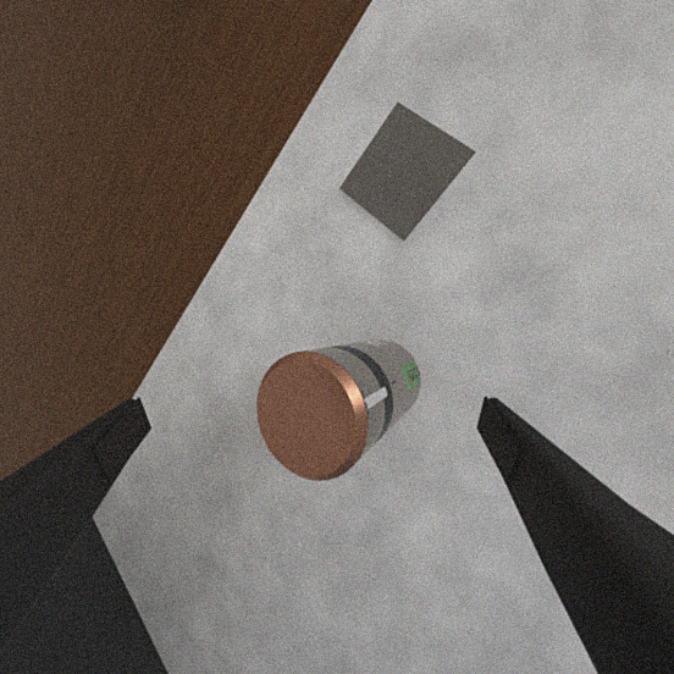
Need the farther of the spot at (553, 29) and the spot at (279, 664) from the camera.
The spot at (279, 664).
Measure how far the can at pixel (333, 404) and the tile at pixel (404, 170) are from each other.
19.7 centimeters.
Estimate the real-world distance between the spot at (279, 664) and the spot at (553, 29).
59.2 centimeters.
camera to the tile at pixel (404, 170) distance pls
24.7 centimeters.
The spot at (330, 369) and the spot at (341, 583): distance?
25.7 centimeters.
